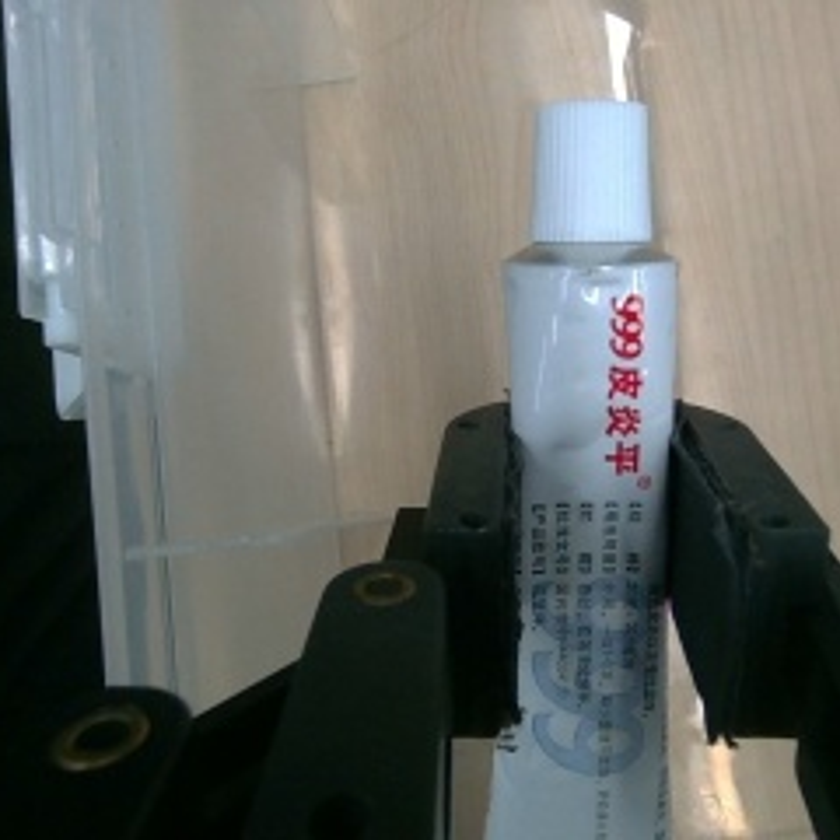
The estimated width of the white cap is 1.3 cm.
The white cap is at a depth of 8.7 cm.
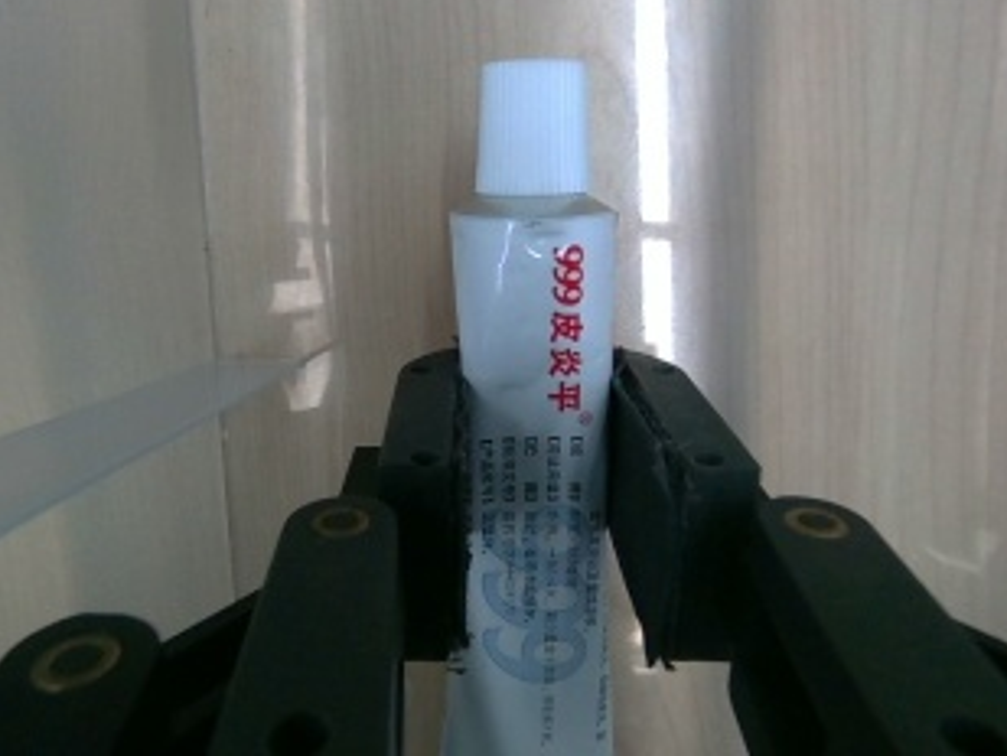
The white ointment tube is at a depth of 8.7 cm.
